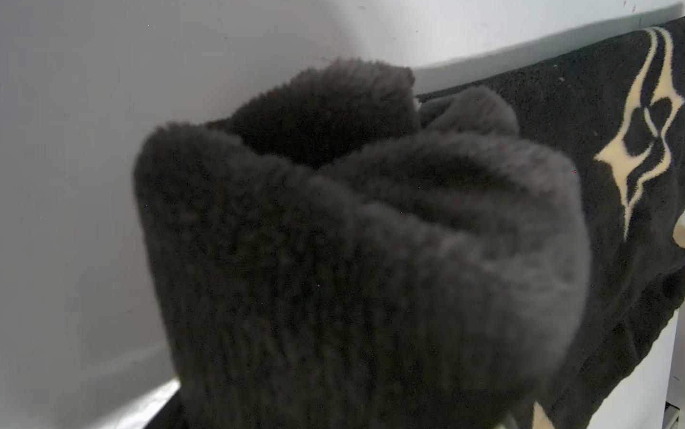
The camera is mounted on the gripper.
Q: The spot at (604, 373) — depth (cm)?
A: 28.6 centimetres
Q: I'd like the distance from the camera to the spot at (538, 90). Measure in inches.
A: 6.6 inches
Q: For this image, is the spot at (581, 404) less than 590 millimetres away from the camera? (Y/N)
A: Y
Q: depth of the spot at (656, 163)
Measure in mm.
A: 270 millimetres
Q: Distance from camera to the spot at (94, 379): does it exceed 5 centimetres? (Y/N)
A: Y
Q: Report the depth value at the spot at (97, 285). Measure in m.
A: 0.085 metres
